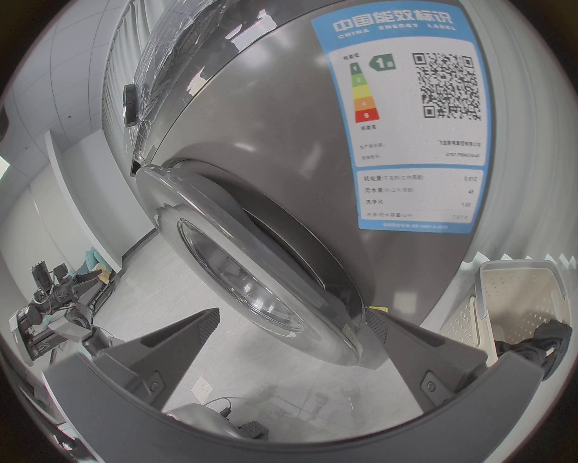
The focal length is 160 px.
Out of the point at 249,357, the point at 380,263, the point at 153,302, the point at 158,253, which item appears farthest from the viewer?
the point at 158,253

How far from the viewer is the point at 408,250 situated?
80mm

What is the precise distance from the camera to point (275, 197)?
10.8 centimetres

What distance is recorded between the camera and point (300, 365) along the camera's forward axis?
473 millimetres

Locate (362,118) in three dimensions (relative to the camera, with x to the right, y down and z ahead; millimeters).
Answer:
(31, -47, 53)

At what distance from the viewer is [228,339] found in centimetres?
63.8

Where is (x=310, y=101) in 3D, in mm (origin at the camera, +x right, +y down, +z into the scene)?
(9, -58, 58)

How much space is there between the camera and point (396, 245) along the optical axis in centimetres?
8.3

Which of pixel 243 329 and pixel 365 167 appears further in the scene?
pixel 243 329

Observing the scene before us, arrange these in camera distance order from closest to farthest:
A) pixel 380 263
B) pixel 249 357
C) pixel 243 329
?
1. pixel 380 263
2. pixel 249 357
3. pixel 243 329

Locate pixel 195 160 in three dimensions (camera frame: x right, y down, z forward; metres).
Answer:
(-0.087, -0.066, 0.125)

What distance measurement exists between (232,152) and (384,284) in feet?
0.493

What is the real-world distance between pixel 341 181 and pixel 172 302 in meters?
1.391

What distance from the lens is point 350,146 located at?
64mm

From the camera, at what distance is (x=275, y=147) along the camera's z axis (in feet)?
0.270

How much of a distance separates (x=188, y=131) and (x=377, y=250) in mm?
172

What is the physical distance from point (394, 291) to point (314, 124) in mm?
131

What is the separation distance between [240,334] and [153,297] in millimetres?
1088

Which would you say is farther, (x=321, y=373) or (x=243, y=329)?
(x=243, y=329)

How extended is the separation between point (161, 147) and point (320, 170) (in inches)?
7.46

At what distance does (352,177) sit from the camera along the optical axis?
2.86 inches

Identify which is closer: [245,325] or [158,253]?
[245,325]

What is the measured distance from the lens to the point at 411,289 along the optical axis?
0.097m
